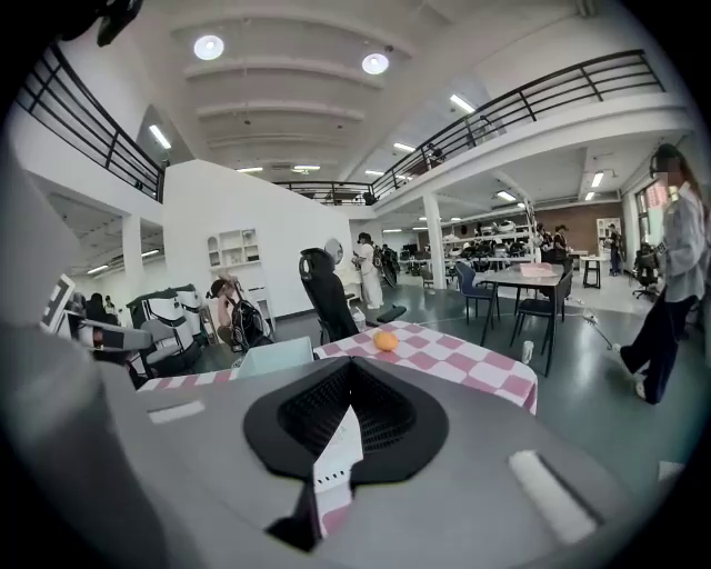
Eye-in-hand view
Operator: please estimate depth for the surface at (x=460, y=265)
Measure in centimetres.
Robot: Maybe 203.6 cm.
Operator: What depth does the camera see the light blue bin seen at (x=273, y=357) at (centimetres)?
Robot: 39.7 cm.
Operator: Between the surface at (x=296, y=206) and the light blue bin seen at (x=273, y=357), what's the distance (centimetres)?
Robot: Best guess: 359.8 cm.
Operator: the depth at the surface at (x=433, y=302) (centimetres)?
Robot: Approximately 313.0 cm.
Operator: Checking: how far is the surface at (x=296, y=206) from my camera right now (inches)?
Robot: 131.9 in.
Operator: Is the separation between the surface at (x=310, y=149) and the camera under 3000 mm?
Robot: no
